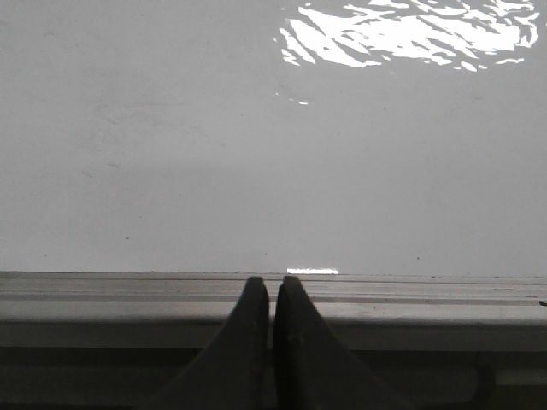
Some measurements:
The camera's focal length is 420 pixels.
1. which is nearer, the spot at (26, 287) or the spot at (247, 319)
The spot at (247, 319)
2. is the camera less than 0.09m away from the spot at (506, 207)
No
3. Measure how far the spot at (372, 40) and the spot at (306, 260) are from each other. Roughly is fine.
About 0.11m
